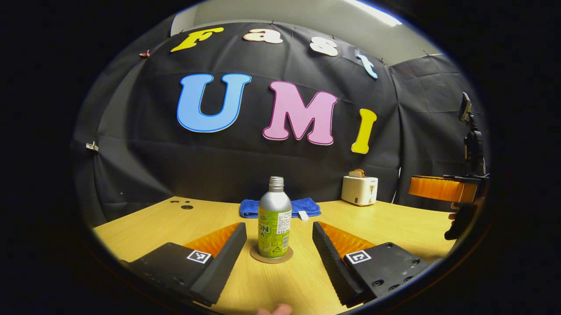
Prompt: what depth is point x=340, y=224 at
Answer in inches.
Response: 15.5in.

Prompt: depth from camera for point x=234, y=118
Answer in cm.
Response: 51.8cm.

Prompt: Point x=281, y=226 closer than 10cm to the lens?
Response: No.

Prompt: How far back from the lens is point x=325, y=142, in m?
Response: 0.621m.

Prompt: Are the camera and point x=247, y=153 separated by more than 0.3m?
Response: Yes.

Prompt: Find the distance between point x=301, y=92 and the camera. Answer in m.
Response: 0.569m.

